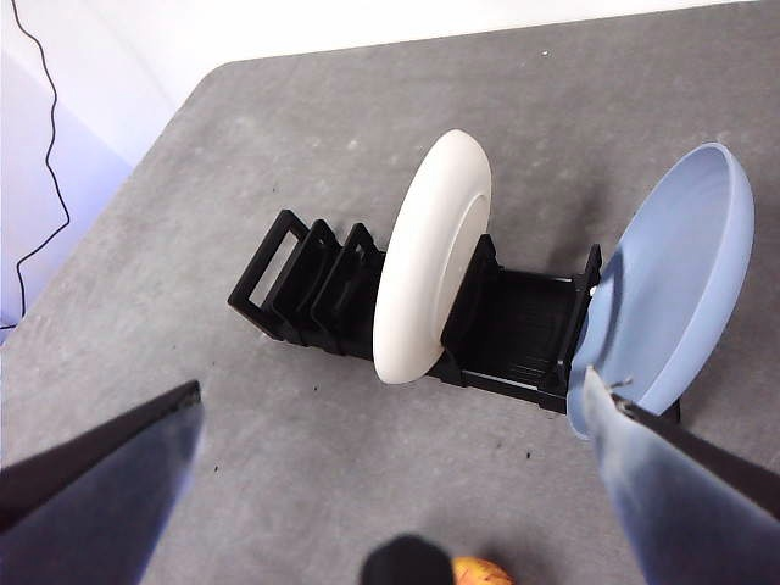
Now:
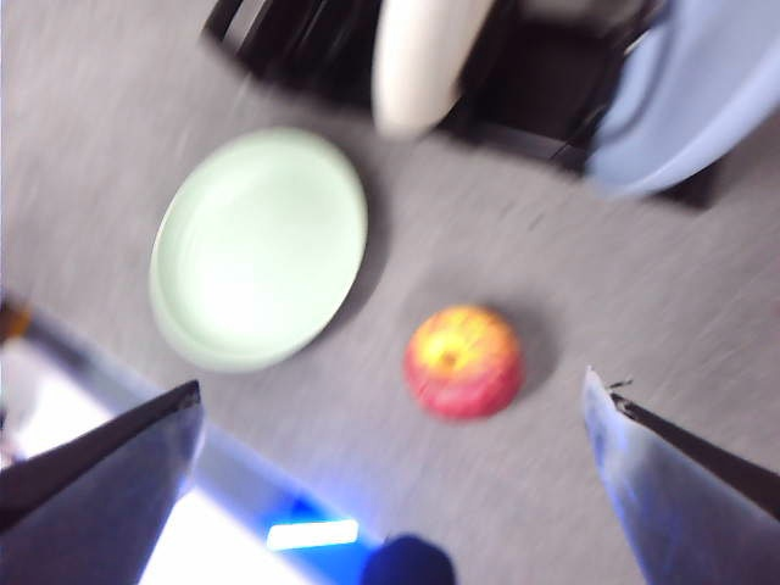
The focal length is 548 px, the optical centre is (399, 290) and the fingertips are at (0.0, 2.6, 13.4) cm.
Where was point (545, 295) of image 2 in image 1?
[543, 534]
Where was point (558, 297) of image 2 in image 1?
[556, 537]
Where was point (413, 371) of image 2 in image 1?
out of view
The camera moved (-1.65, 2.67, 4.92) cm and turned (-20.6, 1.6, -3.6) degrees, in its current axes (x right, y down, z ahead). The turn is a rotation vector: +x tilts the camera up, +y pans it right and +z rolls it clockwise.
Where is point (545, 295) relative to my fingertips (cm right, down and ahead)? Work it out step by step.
Same point in image 1: (543, 534)
Lens distortion: small
Without the rotation = (543, 534) rotated by (20.6, -1.6, 3.6) degrees = (507, 329)
Parallax in x = 507 - 545 = -38 px
Pixels from centre = 507 - 399 = 108 px
Depth = (focal length * move right - pixels from centre * move ahead) / parallax = (548 * (-1.65) - 108 * 4.92) / (-38) = (-904.2 - 531.36) / (-38) = -1435.56 / (-38) = 37.8 cm
Right of the camera = (x - centre x) * depth / focal length = (545 - 399) * 37.8 / 548 = 10.1 cm
Down from the camera = (y - centre y) * depth / focal length = (295 - 290) * 37.8 / 548 = 0.3 cm
Offset = (right, down, depth) - fingertips = (10.1, 0.3, 37.8) - (0.0, 2.6, 13.4) = (10.1, -2.3, 24.4) cm
Would closing now pinch that exact spot? no
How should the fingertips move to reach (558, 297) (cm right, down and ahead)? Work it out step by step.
Same point in image 1: (556, 537)
Lens distortion: small
Without the rotation = (556, 537) rotated by (20.6, -1.6, 3.6) degrees = (518, 332)
Parallax in x = 518 - 558 = -40 px
Pixels from centre = 518 - 399 = 119 px
Depth = (focal length * move right - pixels from centre * move ahead) / parallax = (548 * (-1.65) - 119 * 4.92) / (-40) = (-904.2 - 585.48) / (-40) = -1489.68 / (-40) = 37.2 cm
Right of the camera = (x - centre x) * depth / focal length = (558 - 399) * 37.2 / 548 = 10.8 cm
Down from the camera = (y - centre y) * depth / focal length = (297 - 290) * 37.2 / 548 = 0.5 cm
Offset = (right, down, depth) - fingertips = (10.8, 0.5, 37.2) - (0.0, 2.6, 13.4) = (10.8, -2.1, 23.8) cm
Would closing now pinch that exact spot? no
